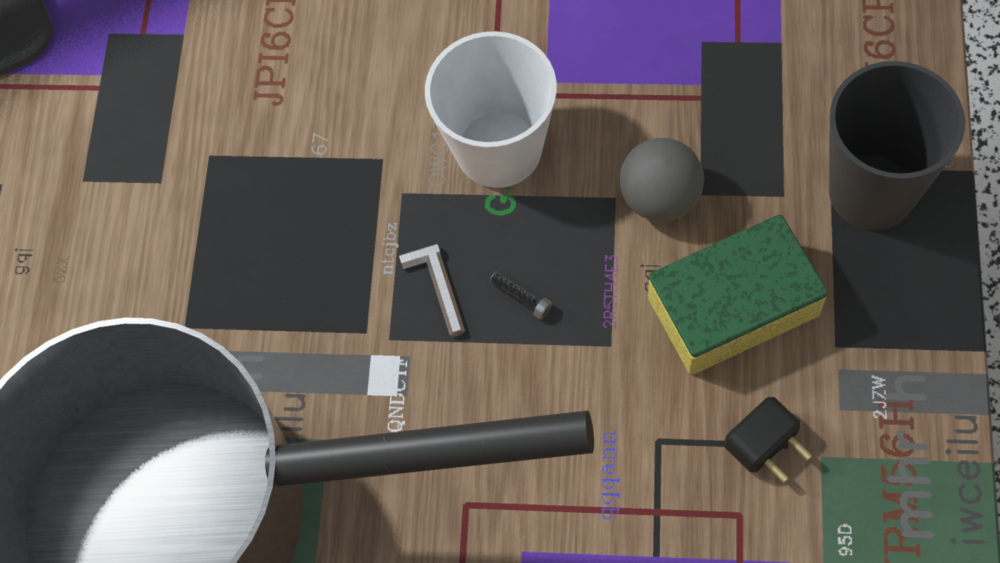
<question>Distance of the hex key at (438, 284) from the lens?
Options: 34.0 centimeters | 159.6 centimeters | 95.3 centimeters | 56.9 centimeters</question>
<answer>95.3 centimeters</answer>
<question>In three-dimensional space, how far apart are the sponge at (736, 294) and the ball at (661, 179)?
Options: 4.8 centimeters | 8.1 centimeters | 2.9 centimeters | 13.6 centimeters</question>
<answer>8.1 centimeters</answer>
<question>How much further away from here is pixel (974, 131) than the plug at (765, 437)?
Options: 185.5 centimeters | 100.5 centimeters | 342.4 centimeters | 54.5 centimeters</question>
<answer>100.5 centimeters</answer>
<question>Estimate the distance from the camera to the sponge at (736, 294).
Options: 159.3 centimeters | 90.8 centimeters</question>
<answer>90.8 centimeters</answer>
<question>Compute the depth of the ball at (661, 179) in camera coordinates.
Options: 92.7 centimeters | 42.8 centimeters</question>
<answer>92.7 centimeters</answer>
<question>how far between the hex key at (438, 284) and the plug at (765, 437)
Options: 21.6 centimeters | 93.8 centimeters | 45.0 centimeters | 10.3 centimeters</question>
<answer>21.6 centimeters</answer>
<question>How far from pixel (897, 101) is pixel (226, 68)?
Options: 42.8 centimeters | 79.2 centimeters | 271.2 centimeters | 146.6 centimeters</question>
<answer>42.8 centimeters</answer>
